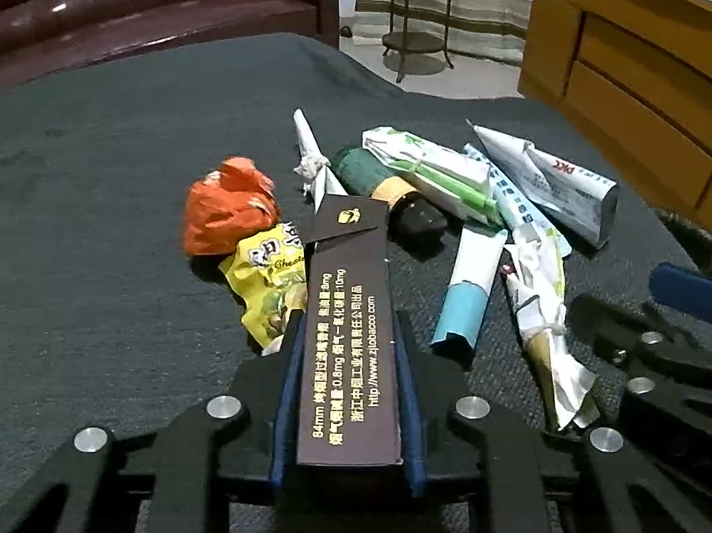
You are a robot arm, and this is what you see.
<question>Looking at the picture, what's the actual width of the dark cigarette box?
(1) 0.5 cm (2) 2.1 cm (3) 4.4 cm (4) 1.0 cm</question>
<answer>(2) 2.1 cm</answer>
